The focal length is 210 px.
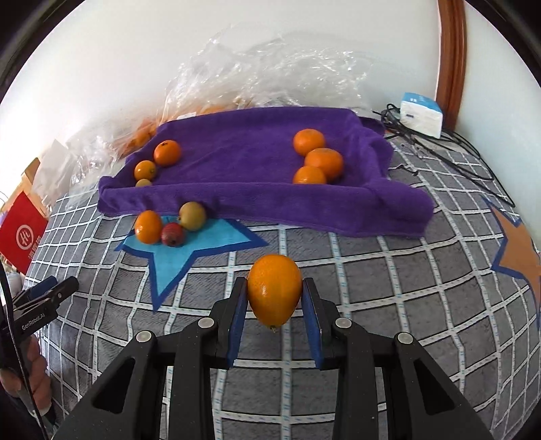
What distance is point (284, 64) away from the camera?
1.006 ft

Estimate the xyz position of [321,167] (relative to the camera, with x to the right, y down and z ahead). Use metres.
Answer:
(0.046, -0.062, 0.193)

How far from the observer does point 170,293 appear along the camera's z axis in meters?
0.151

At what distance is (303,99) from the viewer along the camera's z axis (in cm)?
31.5

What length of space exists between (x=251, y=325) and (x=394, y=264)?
0.118m

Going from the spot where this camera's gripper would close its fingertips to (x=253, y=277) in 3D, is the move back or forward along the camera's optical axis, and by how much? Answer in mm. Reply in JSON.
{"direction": "back", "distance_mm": 24}

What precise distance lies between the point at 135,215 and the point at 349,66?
0.406 metres

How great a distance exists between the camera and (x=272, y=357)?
11.6 cm

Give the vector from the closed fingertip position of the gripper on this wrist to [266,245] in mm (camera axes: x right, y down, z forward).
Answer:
(-8, -24, 45)

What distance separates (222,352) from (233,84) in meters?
0.451

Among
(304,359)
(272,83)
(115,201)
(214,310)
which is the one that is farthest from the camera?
(272,83)

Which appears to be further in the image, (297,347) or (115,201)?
(115,201)

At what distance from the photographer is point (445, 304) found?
0.114 metres

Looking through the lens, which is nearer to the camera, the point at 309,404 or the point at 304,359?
the point at 309,404

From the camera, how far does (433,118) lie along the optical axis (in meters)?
0.258

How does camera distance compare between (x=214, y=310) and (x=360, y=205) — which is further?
(x=360, y=205)

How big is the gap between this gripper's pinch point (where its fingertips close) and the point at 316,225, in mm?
71

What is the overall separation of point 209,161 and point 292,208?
15.6 centimetres

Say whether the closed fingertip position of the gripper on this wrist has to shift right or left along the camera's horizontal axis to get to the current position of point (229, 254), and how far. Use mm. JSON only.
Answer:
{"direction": "left", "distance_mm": 39}

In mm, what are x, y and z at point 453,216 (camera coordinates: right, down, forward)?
(193, -16, 162)

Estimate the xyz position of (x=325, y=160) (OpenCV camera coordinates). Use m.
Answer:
(0.050, -0.069, 0.193)

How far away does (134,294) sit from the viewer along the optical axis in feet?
0.494

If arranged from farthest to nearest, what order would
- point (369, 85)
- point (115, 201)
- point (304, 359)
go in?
point (369, 85), point (115, 201), point (304, 359)

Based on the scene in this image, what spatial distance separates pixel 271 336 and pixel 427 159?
0.313 m

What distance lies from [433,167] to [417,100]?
182 mm

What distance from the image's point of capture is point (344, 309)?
13.2cm

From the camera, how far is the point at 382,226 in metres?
0.160
